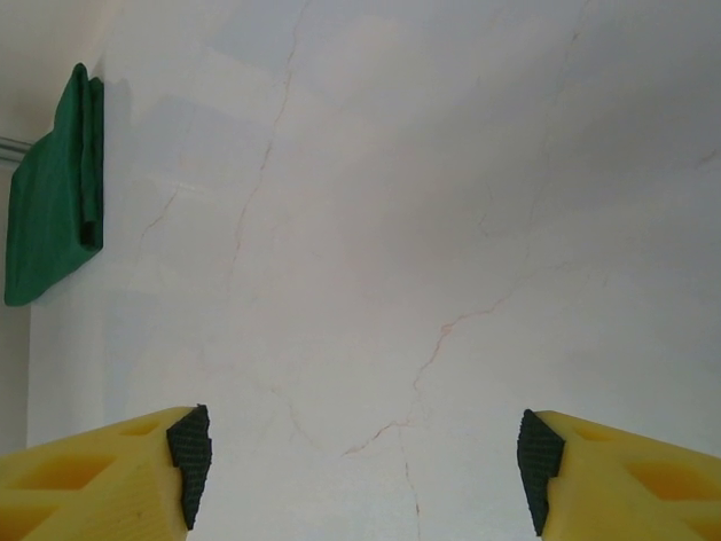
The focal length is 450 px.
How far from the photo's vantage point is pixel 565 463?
2.94 inches

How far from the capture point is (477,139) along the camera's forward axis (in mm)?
181

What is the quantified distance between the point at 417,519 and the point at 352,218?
0.454 ft

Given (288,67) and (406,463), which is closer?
(406,463)

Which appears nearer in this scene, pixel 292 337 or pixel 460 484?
pixel 460 484

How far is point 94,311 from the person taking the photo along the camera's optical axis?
47.5 cm

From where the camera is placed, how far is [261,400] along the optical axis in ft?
0.86

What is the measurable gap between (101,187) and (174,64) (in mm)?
181

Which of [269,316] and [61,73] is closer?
[269,316]

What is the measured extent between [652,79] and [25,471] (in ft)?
0.60

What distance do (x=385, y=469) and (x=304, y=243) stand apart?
0.400ft

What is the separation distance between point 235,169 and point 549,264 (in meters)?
0.22

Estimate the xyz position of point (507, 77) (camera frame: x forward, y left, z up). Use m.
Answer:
(0.175, -0.057, 0.075)

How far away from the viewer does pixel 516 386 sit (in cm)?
16.3

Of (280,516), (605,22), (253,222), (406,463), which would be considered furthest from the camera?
(253,222)

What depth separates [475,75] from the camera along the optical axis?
7.27 inches

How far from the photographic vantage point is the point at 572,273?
0.501ft

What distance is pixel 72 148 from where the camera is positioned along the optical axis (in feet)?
1.60

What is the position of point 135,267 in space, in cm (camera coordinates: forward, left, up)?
(40.6, 20.4, 0.3)

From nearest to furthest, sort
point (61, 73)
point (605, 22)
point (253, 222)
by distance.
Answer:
point (605, 22), point (253, 222), point (61, 73)

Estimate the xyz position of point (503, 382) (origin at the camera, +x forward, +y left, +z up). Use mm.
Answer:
(166, -53, -41)

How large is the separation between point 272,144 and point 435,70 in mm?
119

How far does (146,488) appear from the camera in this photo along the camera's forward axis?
0.07 m
